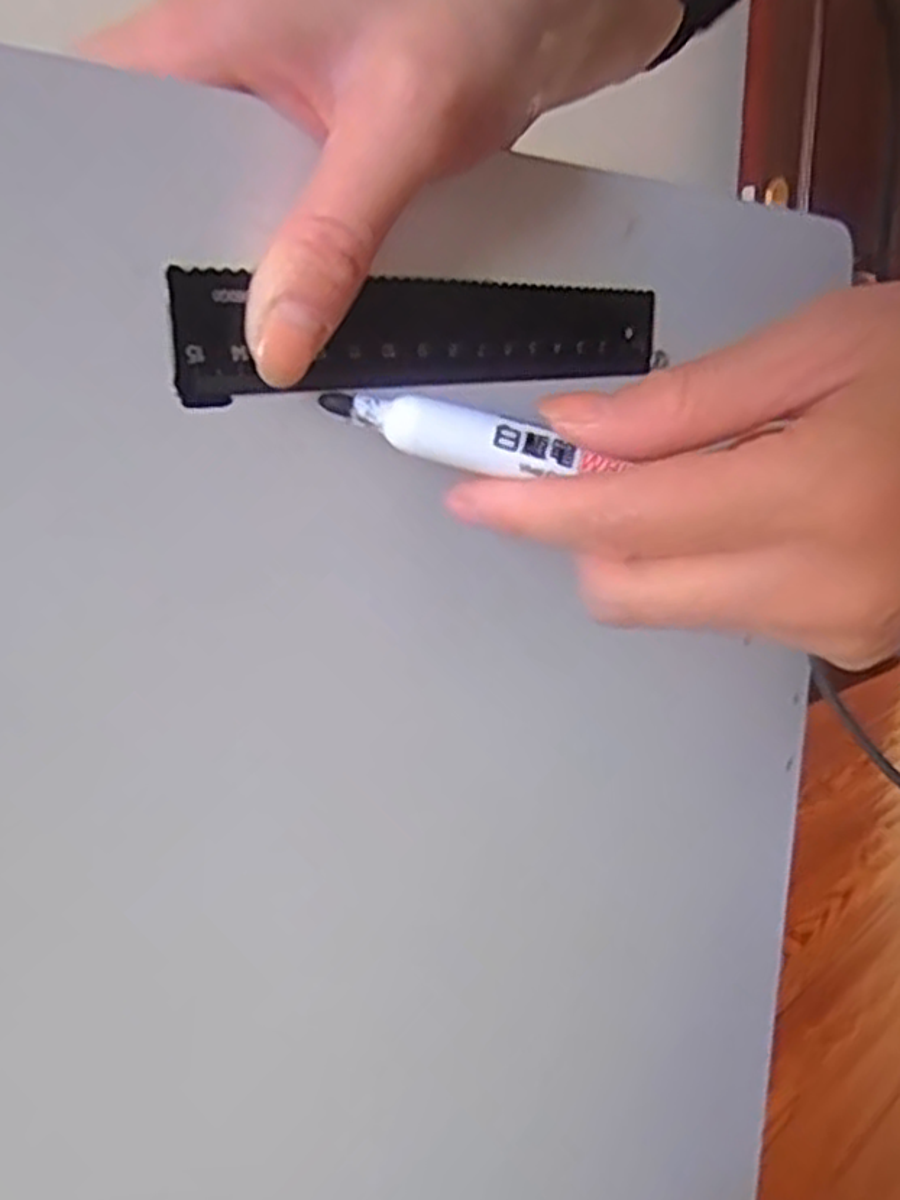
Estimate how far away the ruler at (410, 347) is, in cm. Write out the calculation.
Edges: (170, 334), (653, 356)
Real size ≈ 12.1 cm
Apparent size = sqrt((653 - 170)^2 + (356 - 334)^2) = 484 px
Focal length ≈ 940 px
Distance from the camera = focal length * real size / apparent size = 940 * 12.1 / 484 = 23.5 cm
